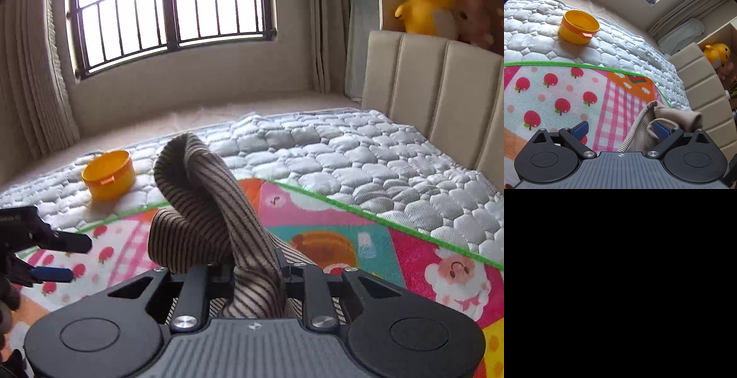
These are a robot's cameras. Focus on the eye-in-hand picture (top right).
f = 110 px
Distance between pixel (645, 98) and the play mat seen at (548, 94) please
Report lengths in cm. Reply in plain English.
From pixel (645, 98) to the play mat seen at (548, 94) it is 28 cm.
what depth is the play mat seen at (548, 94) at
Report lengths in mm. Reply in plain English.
Measured from the camera, the play mat seen at (548, 94) is 165 mm away.
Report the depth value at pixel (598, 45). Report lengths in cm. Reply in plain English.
The distance between the lens and pixel (598, 45) is 33 cm.
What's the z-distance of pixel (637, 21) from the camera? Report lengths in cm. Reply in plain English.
Along the camera's viewing axis, pixel (637, 21) is 127 cm out.
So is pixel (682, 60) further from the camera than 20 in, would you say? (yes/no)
Yes
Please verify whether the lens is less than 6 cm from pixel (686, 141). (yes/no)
No
